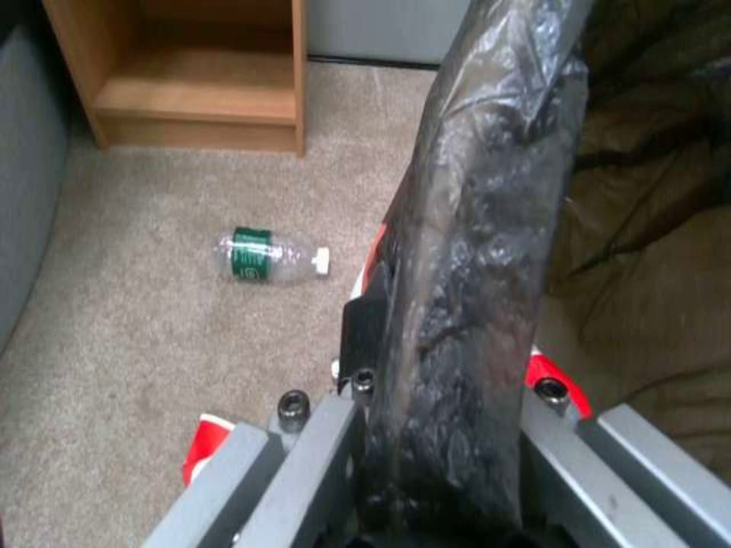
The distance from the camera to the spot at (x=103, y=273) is 22.2 inches.
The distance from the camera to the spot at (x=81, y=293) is 21.4 inches.
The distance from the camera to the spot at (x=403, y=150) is 31.8 inches.
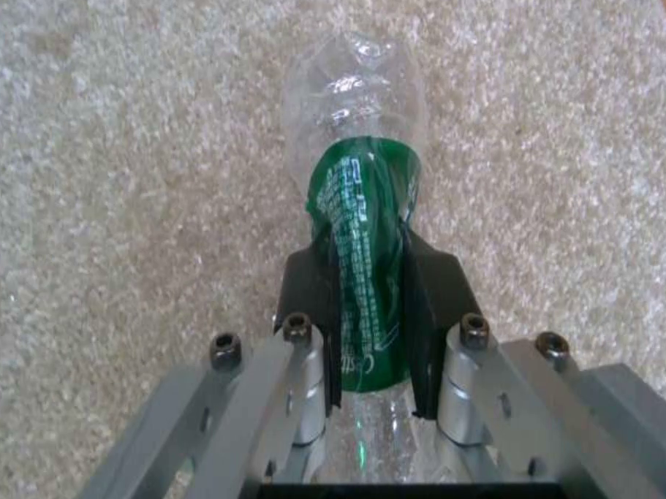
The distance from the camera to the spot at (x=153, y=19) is 5.9 inches.
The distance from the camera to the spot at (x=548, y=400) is 2.5 inches.
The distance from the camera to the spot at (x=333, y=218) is 4.6 inches.
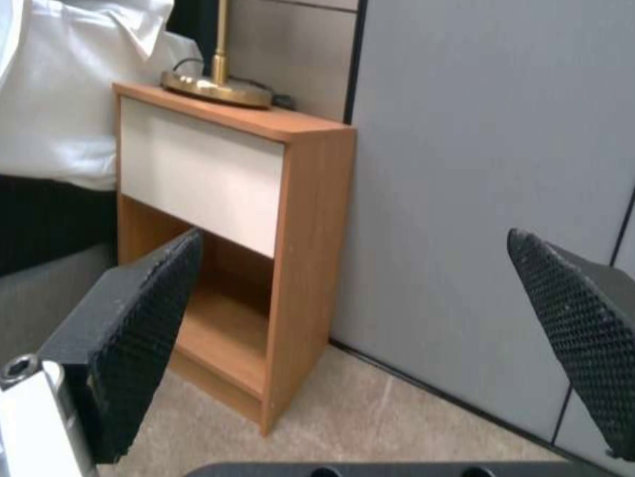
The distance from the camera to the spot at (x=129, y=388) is 3.3 inches.
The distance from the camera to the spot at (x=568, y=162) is 25.9 inches.
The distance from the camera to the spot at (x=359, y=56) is 30.5 inches.
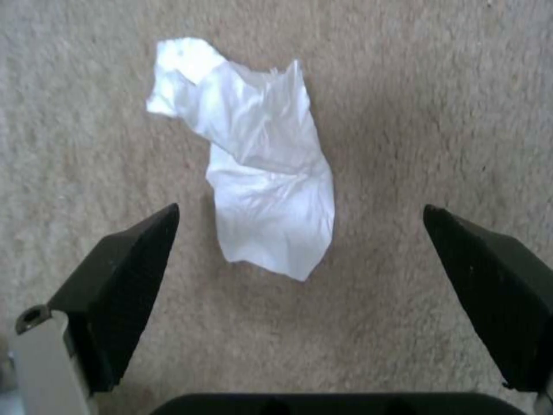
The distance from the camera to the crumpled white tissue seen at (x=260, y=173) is 5.2 inches.
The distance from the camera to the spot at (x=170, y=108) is 5.2 inches.
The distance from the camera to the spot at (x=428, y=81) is 5.0 inches.
